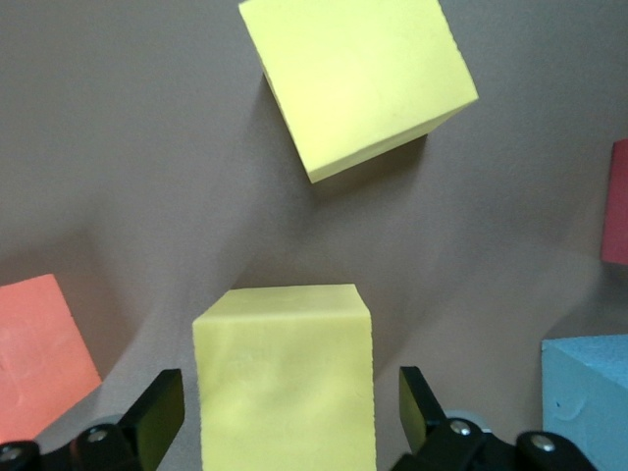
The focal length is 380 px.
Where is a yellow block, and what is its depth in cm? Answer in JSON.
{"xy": [285, 353], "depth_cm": 13.0}
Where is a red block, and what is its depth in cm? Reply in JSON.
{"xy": [609, 249], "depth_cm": 18.2}
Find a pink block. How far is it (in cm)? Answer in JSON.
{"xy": [49, 373], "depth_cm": 16.4}
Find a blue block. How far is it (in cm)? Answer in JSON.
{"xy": [585, 368], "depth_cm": 16.1}
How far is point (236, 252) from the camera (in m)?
0.189
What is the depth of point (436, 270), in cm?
18.8
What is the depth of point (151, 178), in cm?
18.6
